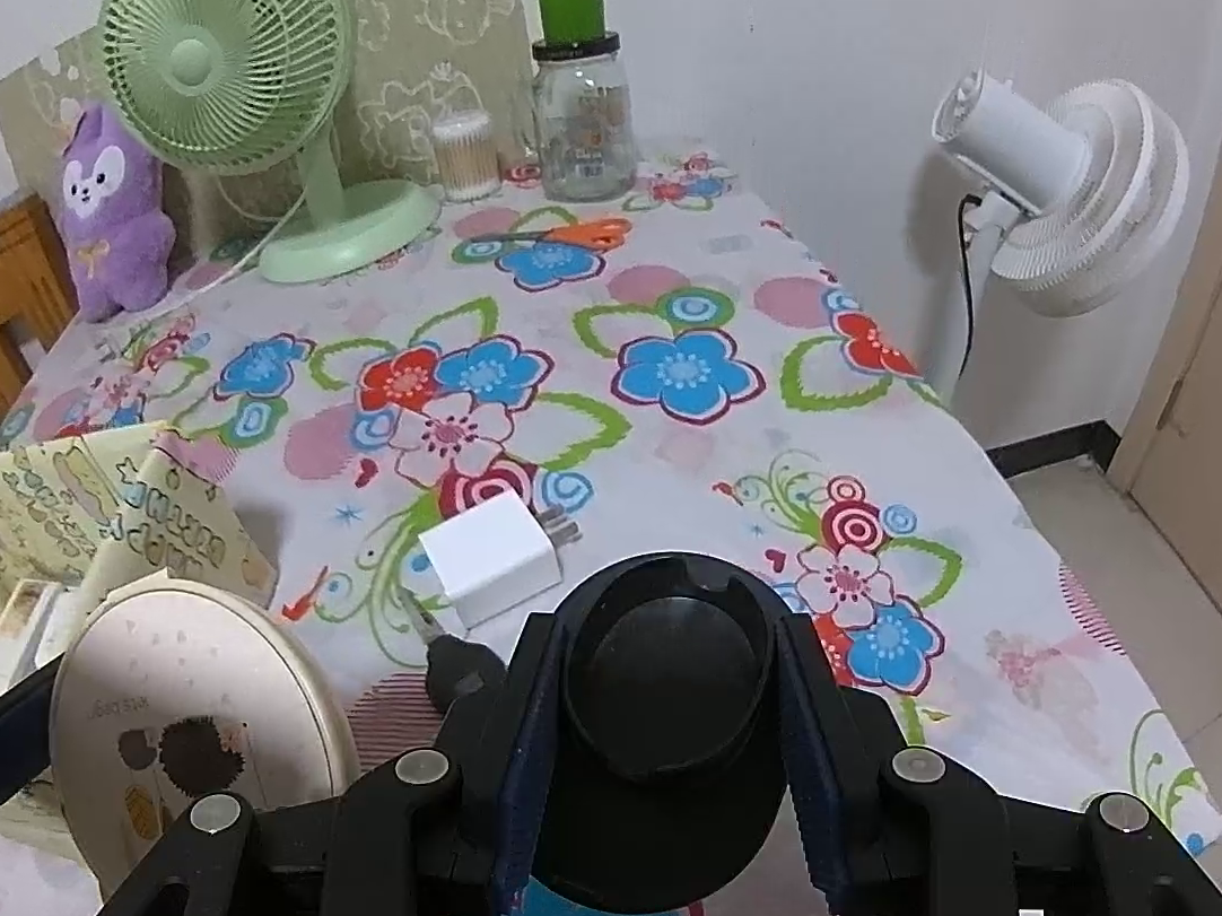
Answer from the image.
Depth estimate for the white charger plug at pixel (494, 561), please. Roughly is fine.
26 cm.
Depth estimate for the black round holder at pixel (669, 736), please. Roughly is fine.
11 cm.
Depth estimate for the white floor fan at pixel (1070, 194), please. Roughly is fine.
59 cm.
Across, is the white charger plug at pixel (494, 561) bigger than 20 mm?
Yes.
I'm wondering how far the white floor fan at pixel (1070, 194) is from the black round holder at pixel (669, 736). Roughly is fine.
71 cm.
